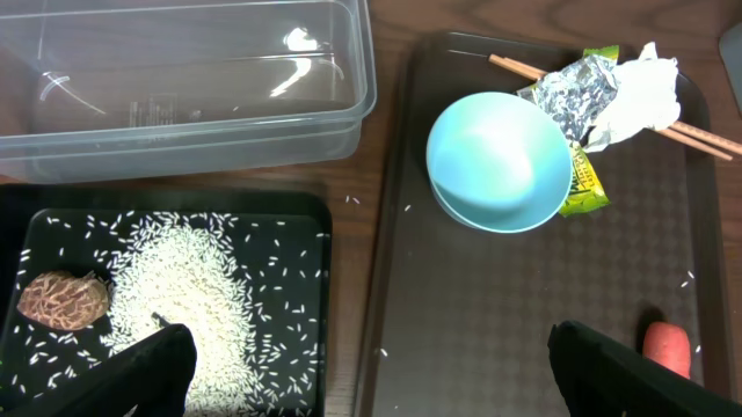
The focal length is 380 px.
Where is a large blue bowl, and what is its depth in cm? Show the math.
Position in the image: (499, 150)
Edges: (499, 93), (499, 232)
Size in pixels = 232 - 93 = 139 px
Actual size ≈ 11.8 cm
Depth = focal length * actual size / size in pixels = 380 * 11.8 / 139 = 32.3 cm
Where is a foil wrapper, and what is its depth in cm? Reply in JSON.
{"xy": [573, 93], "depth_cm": 32.6}
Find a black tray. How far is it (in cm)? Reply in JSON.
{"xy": [475, 289], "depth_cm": 32.1}
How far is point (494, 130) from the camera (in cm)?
34.2
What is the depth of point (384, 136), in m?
0.353
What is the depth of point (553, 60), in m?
0.383
